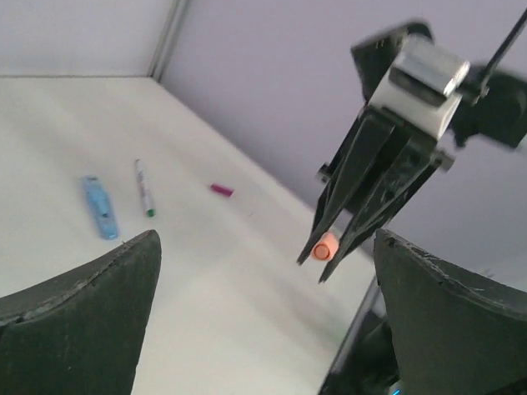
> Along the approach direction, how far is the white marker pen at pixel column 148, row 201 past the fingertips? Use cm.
Ignoring sideways offset, the white marker pen at pixel column 148, row 201 is ahead of the fingertips along the approach axis by 25.7 centimetres.
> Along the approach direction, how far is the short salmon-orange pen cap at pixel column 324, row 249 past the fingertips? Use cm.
Ignoring sideways offset, the short salmon-orange pen cap at pixel column 324, row 249 is ahead of the fingertips along the approach axis by 3.2 centimetres.
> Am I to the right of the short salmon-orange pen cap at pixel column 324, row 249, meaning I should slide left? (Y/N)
N
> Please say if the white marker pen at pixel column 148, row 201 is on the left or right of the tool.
With the gripper as reference, the white marker pen at pixel column 148, row 201 sits to the left.
